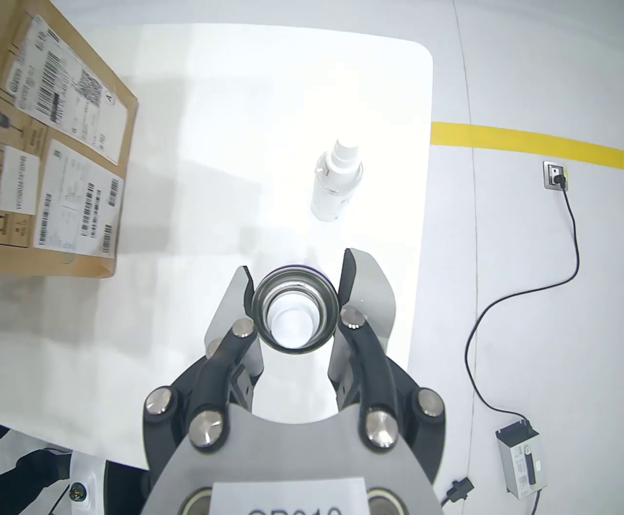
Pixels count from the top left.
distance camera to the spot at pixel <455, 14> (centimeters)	98.8
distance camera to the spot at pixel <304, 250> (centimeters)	28.2
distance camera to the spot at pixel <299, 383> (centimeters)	27.3
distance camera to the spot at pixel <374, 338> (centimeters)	8.1
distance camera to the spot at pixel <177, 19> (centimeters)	101.7
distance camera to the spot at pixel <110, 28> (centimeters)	30.1
